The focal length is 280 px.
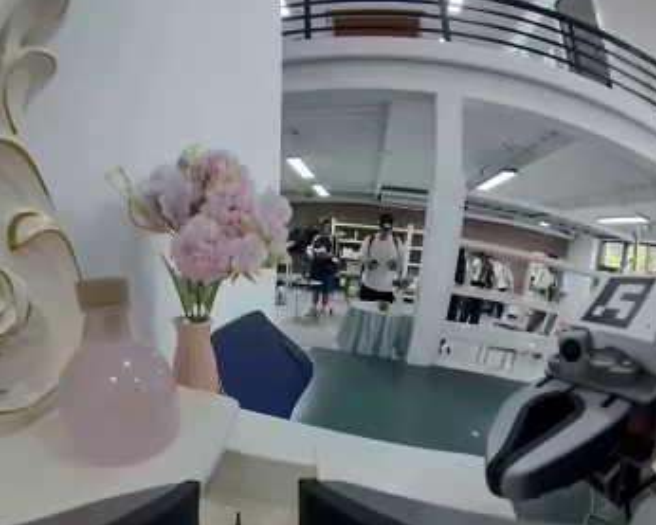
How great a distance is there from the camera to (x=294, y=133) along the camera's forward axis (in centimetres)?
375.1

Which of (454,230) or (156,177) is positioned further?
(454,230)

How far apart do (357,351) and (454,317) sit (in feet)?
3.687

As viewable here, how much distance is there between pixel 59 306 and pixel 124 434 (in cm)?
10.9

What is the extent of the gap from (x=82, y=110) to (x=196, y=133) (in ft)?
0.656

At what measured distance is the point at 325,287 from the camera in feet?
15.027

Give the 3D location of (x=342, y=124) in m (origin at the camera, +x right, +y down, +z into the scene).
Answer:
(0.214, -1.642, 3.511)

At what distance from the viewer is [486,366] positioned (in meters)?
2.842

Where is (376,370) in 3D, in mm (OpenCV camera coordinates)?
(458, 928, 2470)

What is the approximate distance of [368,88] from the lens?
101.40 inches

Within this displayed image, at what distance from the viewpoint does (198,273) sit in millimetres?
178

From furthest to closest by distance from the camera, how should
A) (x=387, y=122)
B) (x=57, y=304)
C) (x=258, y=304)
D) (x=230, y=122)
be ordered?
(x=387, y=122), (x=258, y=304), (x=230, y=122), (x=57, y=304)

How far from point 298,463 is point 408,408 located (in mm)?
1981

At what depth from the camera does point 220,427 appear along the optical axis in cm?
16.8

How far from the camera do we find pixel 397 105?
282.8 cm

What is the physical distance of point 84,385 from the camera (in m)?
0.107

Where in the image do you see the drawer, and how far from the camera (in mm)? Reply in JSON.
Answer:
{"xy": [266, 472], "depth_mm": 173}

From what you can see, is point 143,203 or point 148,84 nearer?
point 143,203
